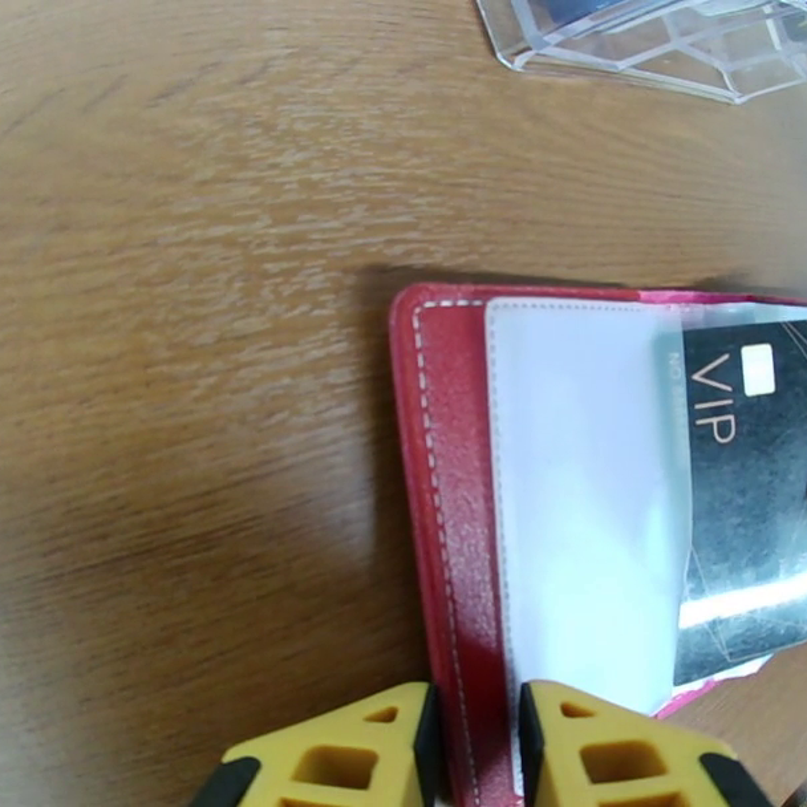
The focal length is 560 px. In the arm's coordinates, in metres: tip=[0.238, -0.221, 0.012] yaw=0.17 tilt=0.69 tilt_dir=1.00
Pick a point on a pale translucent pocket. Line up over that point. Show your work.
Pale translucent pocket: pixel (576, 505)
Where the gripper would land: (502, 693)
Error right in the image ≈ 0.012 m
Error up in the image ≈ 0.033 m
Image right, in the arm's axes = (cos(yaw), sin(yaw)) = (cos(0.17), sin(0.17)) = (0.986, 0.169)
Image up, in the arm's axes = (-sin(yaw), cos(yaw)) = (-0.169, 0.986)
Move = error right × image right + error up × image up = 0.012 × (0.986, 0.169) + 0.033 × (-0.169, 0.986) = (0.006, 0.035) m
Target = tip + move = (0.238, -0.221) + (0.006, 0.035) = (0.244, -0.186) m
Length of the move = √(0.006² + 0.035²) = 0.036 m
Lined up to begin with (within 0.02 m)? 0.036 ≥ 0.02, so no
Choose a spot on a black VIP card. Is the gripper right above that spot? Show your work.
Black VIP card: pixel (762, 505)
Where the gripper would land: (502, 693)
Error right in the image ≈ 0.062 m
Error up in the image ≈ 0.030 m
Image right, in the arm's axes = (cos(yaw), sin(yaw)) = (cos(0.17), sin(0.17)) = (0.986, 0.169)
Image up, in the arm's axes = (-sin(yaw), cos(yaw)) = (-0.169, 0.986)
Move = error right × image right + error up × image up = 0.062 × (0.986, 0.169) + 0.030 × (-0.169, 0.986) = (0.056, 0.040) m
Target = tip + move = (0.238, -0.221) + (0.056, 0.040) = (0.294, -0.181) m
Length of the move = √(0.056² + 0.040²) = 0.069 m
Lined up (within 0.02 m)? 0.069 ≥ 0.02, so no
